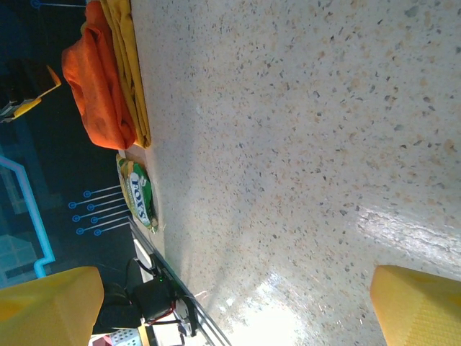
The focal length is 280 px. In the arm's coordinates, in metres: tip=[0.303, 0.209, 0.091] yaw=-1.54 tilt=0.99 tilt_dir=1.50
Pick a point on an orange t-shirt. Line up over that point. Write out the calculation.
Orange t-shirt: pixel (97, 79)
Going straight down, the gripper lands at: (378, 211)
Offset right in the picture ~ -0.360 m
Offset up in the picture ~ 0.051 m
Picture right, in the arm's axes = (cos(yaw), sin(yaw)) = (cos(-1.54), sin(-1.54)) = (0.031, -1.000)
Picture up, in the arm's axes = (-sin(yaw), cos(yaw)) = (1.000, 0.031)
Move = offset right * picture right + offset up * picture up = -0.360 * (0.031, -1.000) + 0.051 * (1.000, 0.031) = (0.040, 0.362) m
Target = tip + move = (0.303, 0.209) + (0.040, 0.362) = (0.343, 0.571) m
Length of the move = sqrt(0.040**2 + 0.362**2) = 0.364 m
Lined up already (within 0.02 m)? 0.364 >= 0.02, so no
